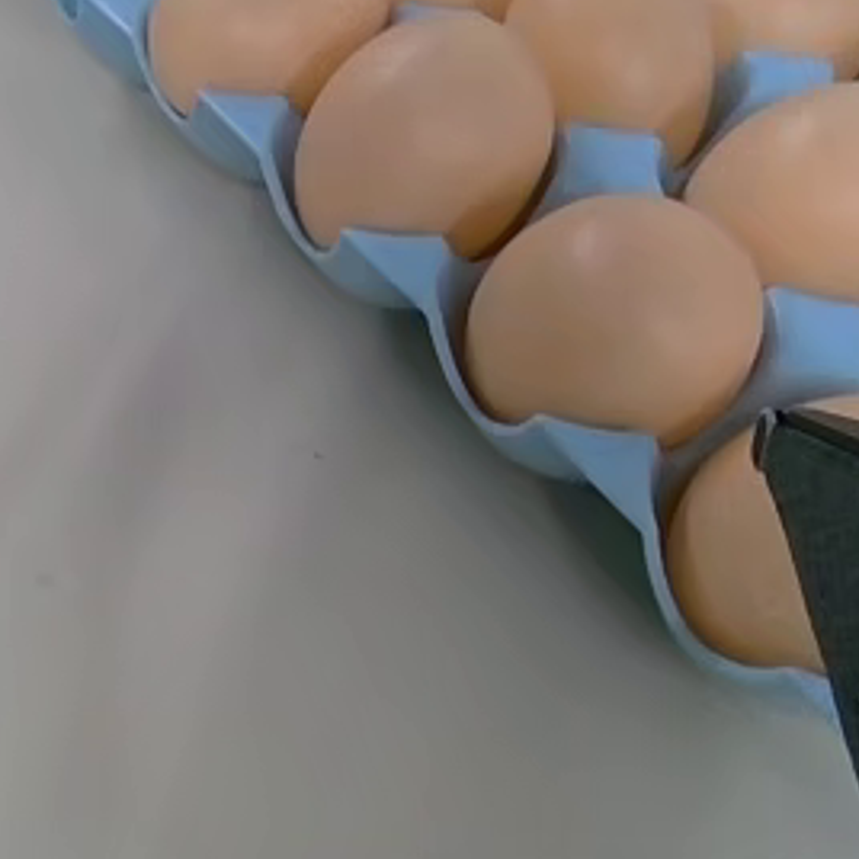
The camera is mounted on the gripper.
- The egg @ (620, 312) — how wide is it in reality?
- To fit around the egg @ (620, 312), the fingers should spread 0.043m.
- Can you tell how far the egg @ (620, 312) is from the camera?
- The z-distance from the camera to the egg @ (620, 312) is 0.184m.
